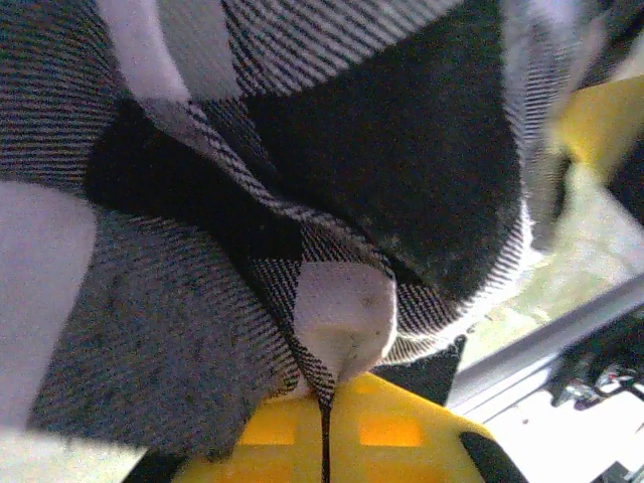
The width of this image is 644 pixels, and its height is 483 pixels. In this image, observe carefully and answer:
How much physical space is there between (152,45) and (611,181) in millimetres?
130

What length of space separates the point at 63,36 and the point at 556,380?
375mm

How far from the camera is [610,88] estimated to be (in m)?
0.121

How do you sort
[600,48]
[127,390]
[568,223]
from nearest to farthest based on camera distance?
1. [127,390]
2. [600,48]
3. [568,223]

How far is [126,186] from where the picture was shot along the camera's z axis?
73 millimetres

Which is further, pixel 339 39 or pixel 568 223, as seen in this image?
pixel 568 223

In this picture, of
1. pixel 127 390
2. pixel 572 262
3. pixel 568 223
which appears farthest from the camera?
pixel 572 262

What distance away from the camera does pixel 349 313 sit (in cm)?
7.1

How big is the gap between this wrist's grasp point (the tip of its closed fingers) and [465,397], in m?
0.190

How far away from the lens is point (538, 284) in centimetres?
21.3

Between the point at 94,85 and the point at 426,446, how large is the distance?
0.080 metres

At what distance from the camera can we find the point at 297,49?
57 millimetres

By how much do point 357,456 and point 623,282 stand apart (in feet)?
1.003

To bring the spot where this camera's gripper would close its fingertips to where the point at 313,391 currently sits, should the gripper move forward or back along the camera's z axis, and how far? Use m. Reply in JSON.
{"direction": "back", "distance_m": 0.020}

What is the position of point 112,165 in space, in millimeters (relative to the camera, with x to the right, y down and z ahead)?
(-39, -14, 72)

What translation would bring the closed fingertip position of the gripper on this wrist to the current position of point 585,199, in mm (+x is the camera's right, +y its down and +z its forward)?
(126, -50, 95)

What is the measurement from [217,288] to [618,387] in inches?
17.16

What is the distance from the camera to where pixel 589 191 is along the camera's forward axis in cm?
18.8

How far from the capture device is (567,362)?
1.001 ft

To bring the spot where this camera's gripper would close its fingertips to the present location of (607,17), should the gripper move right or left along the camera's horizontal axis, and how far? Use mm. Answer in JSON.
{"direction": "right", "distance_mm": 89}

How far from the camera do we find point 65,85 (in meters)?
0.067

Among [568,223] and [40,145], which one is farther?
[568,223]

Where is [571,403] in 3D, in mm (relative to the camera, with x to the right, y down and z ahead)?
(235, 153, 369)

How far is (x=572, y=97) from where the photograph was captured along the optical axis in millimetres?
130

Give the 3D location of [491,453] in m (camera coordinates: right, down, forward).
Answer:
(0.024, 0.030, 0.056)

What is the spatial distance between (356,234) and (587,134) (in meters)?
0.105
